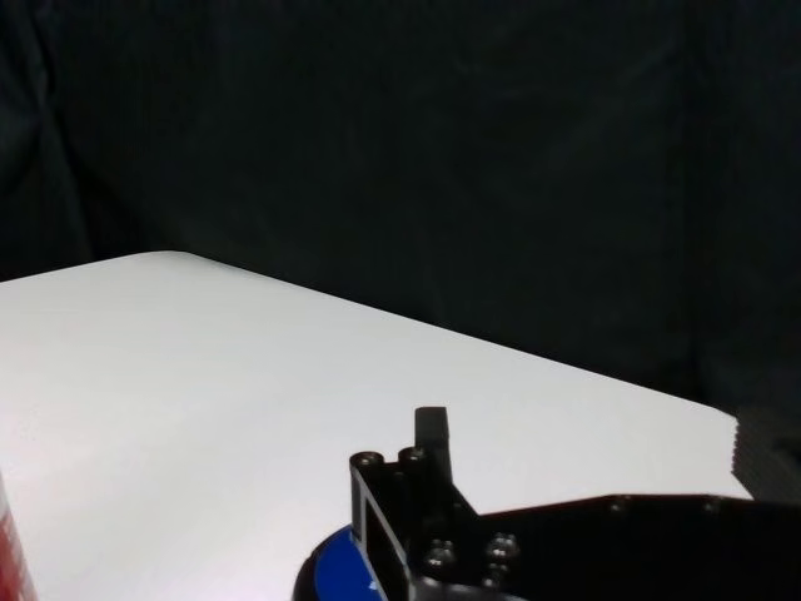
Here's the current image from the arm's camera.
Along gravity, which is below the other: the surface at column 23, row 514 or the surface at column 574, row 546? surface at column 23, row 514
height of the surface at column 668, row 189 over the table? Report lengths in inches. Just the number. 4.6
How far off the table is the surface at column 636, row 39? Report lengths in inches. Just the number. 7.7
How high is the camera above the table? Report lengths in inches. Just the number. 7.7
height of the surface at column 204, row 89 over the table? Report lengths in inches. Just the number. 7.0
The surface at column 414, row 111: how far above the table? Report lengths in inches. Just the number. 6.3
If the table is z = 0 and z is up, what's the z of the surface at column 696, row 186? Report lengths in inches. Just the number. 4.7
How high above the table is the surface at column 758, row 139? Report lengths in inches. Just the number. 5.8
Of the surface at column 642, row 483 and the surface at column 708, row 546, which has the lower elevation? surface at column 642, row 483
